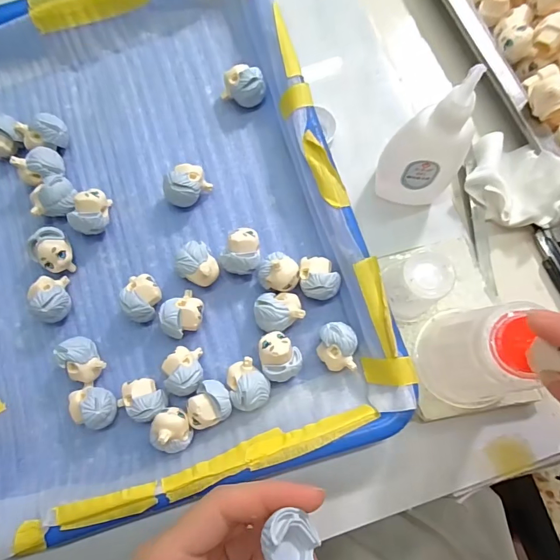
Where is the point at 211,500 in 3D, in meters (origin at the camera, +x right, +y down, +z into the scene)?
(-0.028, 0.090, 0.155)

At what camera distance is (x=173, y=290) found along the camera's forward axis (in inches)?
10.00

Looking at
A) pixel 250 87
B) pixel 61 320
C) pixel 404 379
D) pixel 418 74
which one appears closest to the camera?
pixel 404 379

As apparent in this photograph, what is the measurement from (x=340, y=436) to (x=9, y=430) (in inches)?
7.41

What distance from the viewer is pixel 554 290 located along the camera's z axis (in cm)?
27.0

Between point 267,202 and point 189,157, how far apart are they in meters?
0.061

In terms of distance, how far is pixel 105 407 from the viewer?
0.724 feet

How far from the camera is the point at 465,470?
239 mm

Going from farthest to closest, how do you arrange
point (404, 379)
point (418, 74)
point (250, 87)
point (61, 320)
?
1. point (418, 74)
2. point (250, 87)
3. point (61, 320)
4. point (404, 379)

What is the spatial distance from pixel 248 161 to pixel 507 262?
0.184 metres

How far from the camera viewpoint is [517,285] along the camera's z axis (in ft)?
0.906

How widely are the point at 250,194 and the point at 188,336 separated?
102 millimetres

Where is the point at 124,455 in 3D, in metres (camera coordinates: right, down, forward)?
(-0.093, 0.105, 0.227)

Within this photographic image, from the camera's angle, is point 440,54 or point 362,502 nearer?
point 362,502

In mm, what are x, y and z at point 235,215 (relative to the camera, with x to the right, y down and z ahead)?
(-30, -40, 271)

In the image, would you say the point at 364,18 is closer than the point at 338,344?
No

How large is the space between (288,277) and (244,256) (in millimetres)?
29

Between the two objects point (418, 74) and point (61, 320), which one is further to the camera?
point (418, 74)

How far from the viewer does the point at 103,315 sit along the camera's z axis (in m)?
0.249

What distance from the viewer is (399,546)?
31.2 centimetres

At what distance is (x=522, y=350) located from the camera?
186mm

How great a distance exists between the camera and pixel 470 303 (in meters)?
0.257

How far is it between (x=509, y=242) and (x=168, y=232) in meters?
0.223
